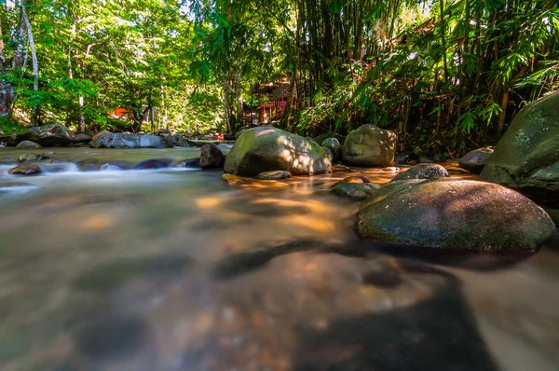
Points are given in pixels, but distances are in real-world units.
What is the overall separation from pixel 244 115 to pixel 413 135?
1406 cm

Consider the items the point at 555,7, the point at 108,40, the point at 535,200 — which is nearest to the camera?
the point at 535,200

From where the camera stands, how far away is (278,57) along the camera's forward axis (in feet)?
22.5

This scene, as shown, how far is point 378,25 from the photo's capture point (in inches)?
207

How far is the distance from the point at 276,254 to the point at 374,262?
524 millimetres

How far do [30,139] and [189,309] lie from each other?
424 inches

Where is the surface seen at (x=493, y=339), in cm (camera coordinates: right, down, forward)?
(68, 49, 79)

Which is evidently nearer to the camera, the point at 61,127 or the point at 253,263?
the point at 253,263

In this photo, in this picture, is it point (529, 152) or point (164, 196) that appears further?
point (164, 196)

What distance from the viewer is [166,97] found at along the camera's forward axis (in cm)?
1430

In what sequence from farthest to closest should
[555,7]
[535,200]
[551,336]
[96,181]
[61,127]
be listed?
[61,127]
[96,181]
[555,7]
[535,200]
[551,336]

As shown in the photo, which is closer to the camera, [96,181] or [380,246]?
[380,246]

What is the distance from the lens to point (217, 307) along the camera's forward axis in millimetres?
952

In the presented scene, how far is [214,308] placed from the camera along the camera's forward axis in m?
0.95

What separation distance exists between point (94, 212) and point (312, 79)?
18.8ft

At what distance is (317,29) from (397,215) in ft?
18.7

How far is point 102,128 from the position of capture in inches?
487

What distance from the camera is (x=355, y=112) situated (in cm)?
579

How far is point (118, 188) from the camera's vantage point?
3.07 meters

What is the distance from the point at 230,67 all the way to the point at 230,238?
5.04 meters

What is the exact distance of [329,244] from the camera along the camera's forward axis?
150cm

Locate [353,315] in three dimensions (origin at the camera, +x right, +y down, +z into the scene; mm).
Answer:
(272, 478, 912)

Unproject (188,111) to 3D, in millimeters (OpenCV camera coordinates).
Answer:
(-6802, -5546, 18562)
